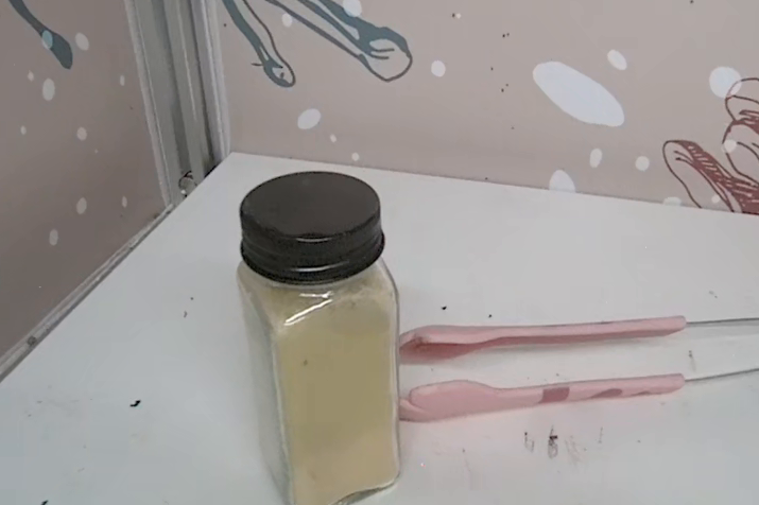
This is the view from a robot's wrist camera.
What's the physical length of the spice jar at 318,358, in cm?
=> 10.8
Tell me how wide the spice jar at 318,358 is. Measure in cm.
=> 4.5
